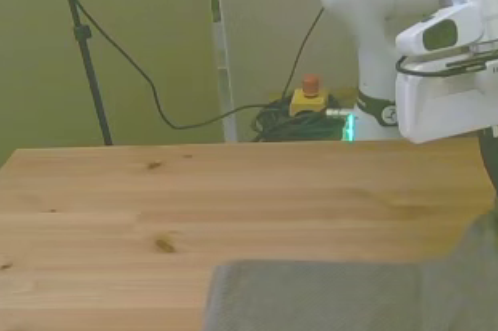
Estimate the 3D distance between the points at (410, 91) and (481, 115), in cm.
7.3
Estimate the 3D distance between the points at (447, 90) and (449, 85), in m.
0.005
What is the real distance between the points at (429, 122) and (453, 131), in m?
0.025
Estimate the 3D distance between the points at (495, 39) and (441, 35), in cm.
4.7
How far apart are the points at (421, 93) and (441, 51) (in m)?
0.041
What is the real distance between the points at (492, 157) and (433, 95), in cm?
8.6
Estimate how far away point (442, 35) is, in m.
0.554
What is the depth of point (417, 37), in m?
0.558
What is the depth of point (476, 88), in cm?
58.2
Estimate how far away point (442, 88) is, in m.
0.581
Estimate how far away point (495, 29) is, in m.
0.548
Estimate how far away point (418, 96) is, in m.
0.576
